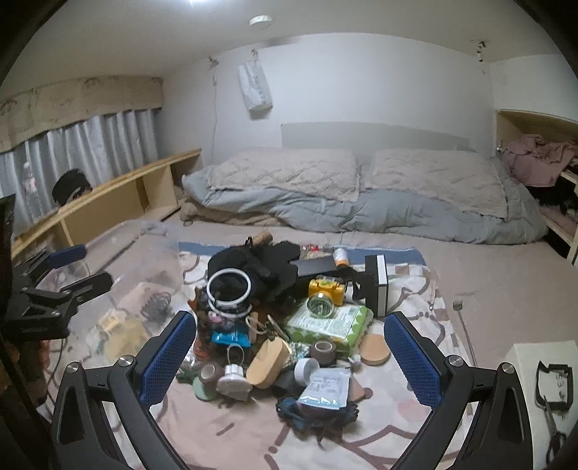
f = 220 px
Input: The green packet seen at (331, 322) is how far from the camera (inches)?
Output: 15.4 in
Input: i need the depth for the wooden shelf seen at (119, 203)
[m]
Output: 0.967 m
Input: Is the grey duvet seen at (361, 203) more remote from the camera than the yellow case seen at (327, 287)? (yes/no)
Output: yes
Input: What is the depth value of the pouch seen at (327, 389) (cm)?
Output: 27.3 cm
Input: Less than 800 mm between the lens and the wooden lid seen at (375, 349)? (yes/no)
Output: yes
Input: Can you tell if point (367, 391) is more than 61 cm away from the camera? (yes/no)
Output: no
